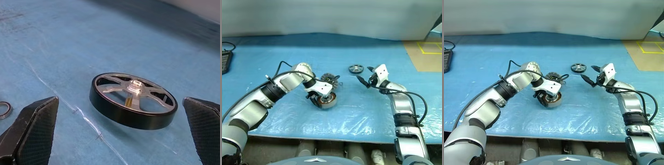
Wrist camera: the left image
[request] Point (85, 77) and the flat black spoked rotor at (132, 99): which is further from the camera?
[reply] Probably point (85, 77).
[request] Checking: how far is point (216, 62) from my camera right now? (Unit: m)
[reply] 0.322 m, roughly.
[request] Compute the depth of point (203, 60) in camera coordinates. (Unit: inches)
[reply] Depth: 12.7 in.
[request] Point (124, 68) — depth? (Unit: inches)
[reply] Looks like 10.2 in.
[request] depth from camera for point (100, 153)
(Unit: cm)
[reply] Estimated at 15.8 cm.
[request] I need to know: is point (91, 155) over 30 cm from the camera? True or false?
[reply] false
